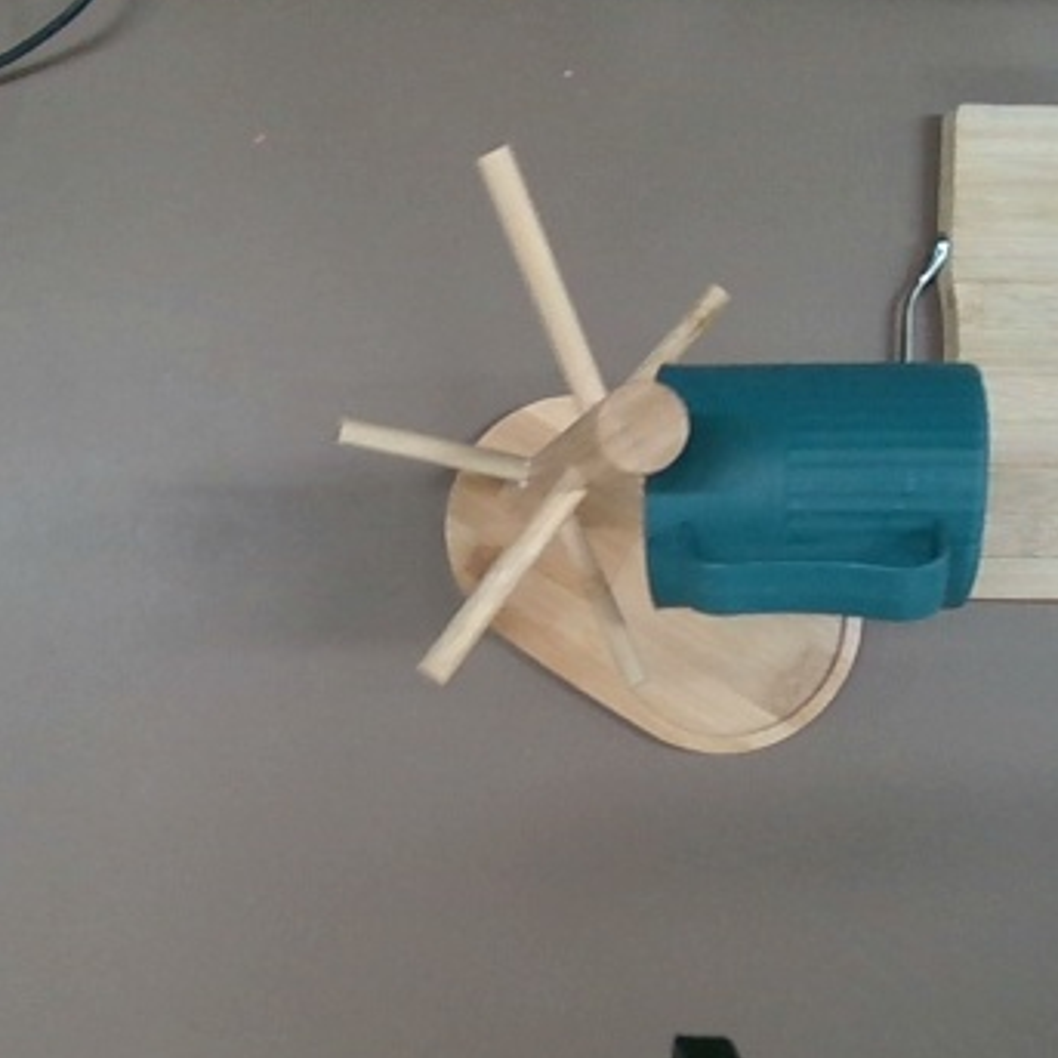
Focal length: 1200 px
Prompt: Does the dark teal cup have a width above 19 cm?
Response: no

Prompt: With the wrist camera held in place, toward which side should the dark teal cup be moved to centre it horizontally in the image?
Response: left

